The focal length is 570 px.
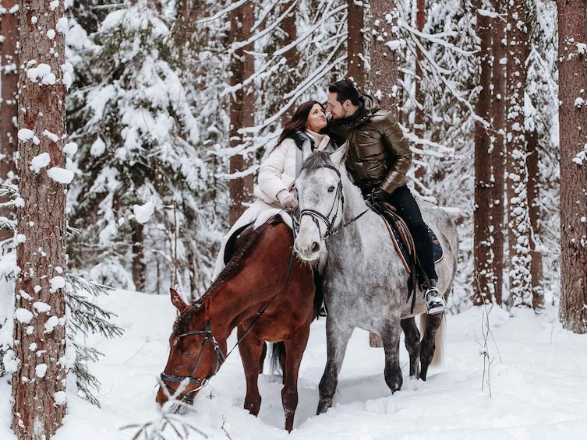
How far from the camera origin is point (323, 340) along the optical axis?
399 inches

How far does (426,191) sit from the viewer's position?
35.9ft

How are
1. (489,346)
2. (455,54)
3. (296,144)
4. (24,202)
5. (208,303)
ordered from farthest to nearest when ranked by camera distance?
(455,54), (489,346), (296,144), (208,303), (24,202)

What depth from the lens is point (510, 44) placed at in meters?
12.3

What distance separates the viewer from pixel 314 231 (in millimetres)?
4577

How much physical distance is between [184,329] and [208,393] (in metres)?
1.12

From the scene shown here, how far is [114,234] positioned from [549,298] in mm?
30234

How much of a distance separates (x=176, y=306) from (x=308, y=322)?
57.5 inches

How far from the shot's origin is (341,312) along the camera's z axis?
5600mm

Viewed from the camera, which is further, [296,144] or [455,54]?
[455,54]

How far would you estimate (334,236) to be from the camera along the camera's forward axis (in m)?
5.61

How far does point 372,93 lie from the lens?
26.7ft

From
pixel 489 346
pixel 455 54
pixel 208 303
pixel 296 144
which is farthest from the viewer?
pixel 455 54

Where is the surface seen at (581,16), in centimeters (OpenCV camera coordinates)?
(458, -324, 912)

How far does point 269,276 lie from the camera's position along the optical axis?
519 centimetres

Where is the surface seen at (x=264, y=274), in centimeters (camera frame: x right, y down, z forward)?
(-26, 49, 515)

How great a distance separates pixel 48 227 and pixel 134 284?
13252mm

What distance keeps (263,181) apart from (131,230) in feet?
35.5

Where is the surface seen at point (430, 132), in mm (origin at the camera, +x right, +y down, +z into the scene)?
(4421, -2839, 18416)

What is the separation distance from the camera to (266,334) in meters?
5.61

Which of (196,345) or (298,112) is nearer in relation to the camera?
(196,345)

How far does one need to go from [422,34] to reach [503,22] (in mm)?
5410

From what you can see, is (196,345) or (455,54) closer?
(196,345)
